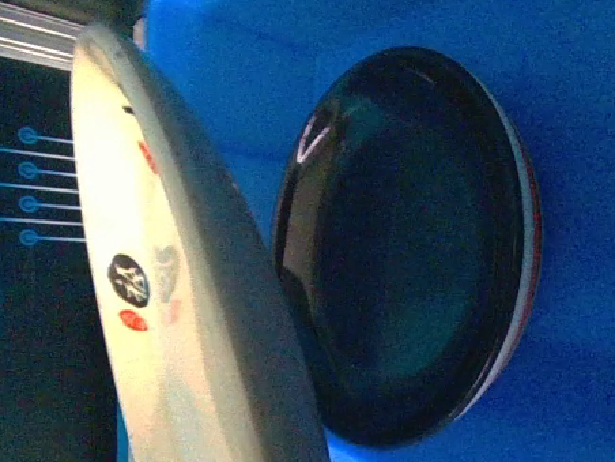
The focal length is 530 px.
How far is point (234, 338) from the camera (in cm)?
6.0
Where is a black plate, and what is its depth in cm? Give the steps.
Pixel: (402, 235)
Endpoints: (356, 65), (462, 412)
Size in pixels = √((462 − 356)² + (412 − 65)²) = 363 px
True size ≈ 13.3 cm
Depth = focal length × true size ÷ size in pixels = 530 × 13.3 ÷ 363 = 19.4 cm
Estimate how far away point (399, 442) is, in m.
0.19
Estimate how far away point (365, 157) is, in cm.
21.7
